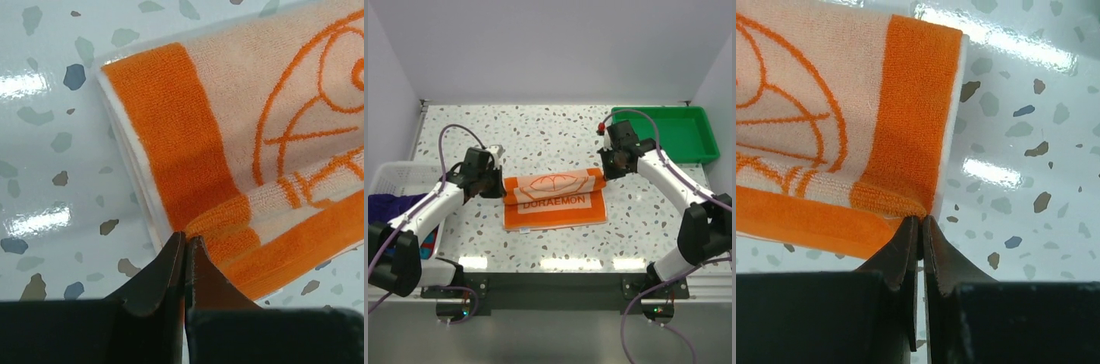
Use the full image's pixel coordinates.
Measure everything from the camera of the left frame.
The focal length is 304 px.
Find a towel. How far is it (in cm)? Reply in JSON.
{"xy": [284, 116], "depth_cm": 20.4}
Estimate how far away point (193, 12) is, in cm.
19.3
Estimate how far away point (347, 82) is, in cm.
21.1
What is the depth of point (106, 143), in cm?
19.6
